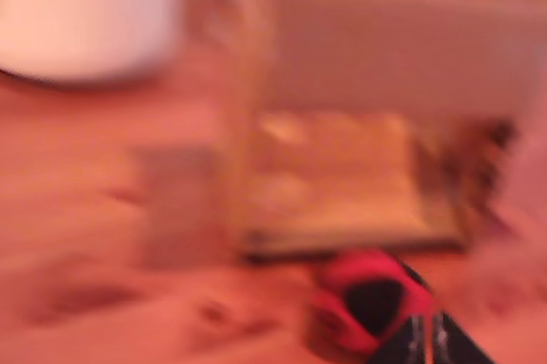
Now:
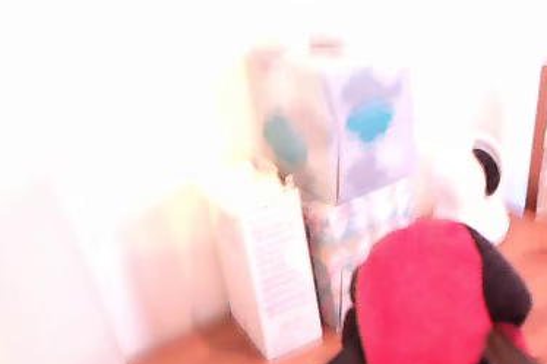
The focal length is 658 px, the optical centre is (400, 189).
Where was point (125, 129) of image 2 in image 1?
out of view
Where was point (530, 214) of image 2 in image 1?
hidden
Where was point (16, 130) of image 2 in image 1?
out of view
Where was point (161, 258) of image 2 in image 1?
out of view
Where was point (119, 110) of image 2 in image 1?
out of view
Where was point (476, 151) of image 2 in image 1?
out of view
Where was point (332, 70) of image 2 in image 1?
out of view
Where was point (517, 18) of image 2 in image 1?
out of view
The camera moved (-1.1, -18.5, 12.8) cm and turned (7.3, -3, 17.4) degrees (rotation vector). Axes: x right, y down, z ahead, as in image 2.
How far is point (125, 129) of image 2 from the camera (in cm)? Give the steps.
In image 1: out of view, so can't triangulate
Depth ~ 51.0 cm
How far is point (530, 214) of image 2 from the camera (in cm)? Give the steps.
In image 1: hidden, so can't triangulate
Depth ~ 73.4 cm
